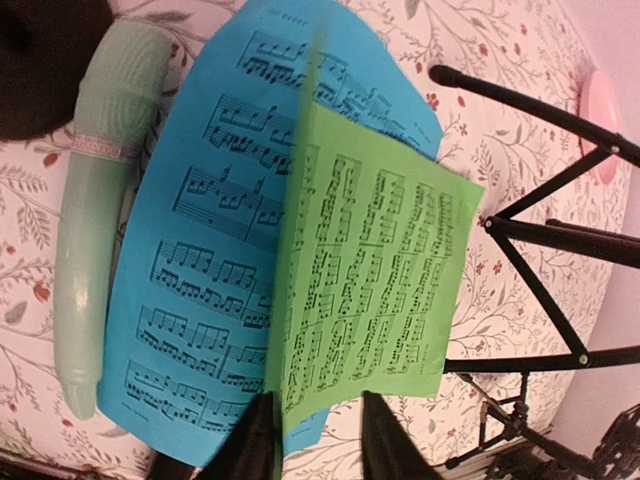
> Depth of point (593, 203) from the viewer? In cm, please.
46.4
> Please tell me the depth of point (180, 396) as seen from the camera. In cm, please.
17.2
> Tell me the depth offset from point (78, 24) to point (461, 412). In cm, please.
23.8
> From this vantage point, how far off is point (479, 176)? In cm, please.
30.2
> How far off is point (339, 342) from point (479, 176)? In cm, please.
20.6
